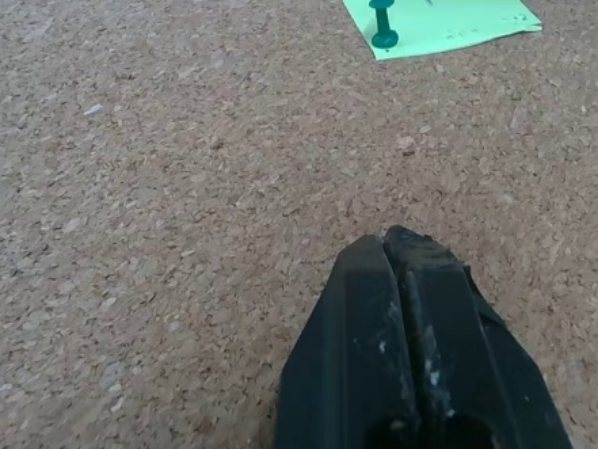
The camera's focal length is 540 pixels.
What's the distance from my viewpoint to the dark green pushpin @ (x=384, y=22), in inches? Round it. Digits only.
6
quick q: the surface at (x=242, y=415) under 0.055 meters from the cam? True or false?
False.
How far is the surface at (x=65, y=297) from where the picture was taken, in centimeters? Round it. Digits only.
10
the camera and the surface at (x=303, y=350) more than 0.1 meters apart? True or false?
False.
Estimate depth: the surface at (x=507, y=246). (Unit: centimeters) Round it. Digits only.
11
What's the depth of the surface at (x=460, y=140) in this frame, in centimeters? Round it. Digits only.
12
